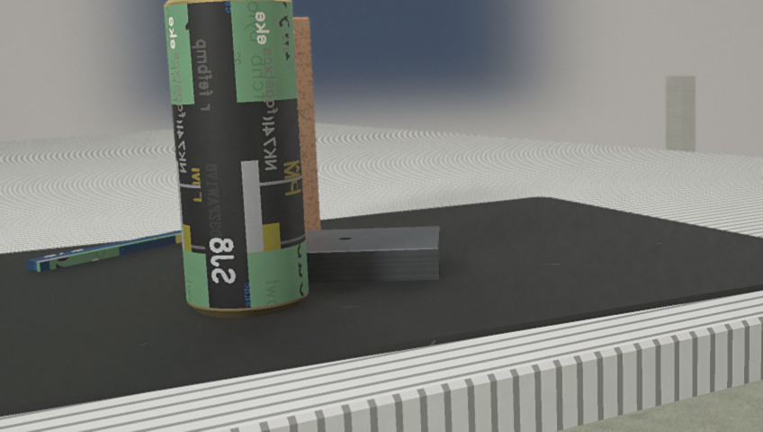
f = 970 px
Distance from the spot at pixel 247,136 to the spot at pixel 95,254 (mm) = 199 mm
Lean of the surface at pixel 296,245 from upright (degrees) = 0°
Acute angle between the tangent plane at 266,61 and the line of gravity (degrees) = 0°
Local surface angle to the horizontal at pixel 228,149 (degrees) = 90°
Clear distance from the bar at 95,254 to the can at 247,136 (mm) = 132 mm
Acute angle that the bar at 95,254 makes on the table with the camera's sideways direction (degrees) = 51°
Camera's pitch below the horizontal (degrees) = 9°
